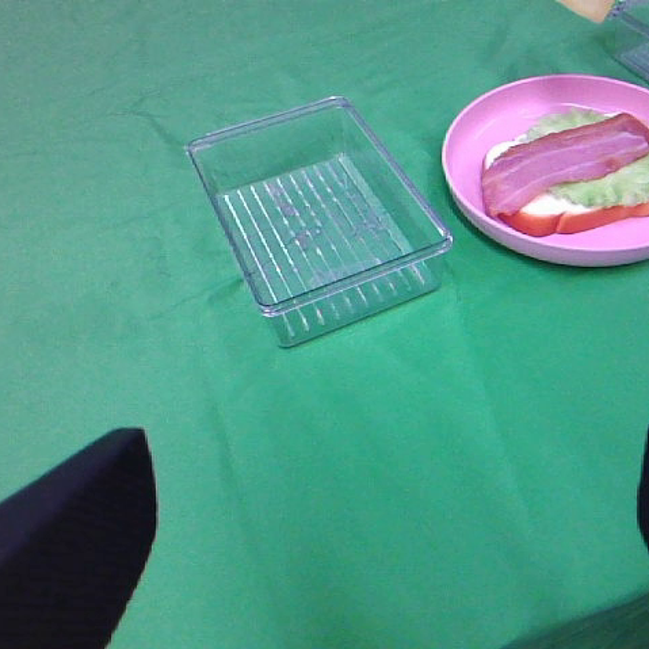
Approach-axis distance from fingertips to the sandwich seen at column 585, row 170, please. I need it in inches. 15.6 in
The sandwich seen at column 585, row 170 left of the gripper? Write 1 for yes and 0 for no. 0
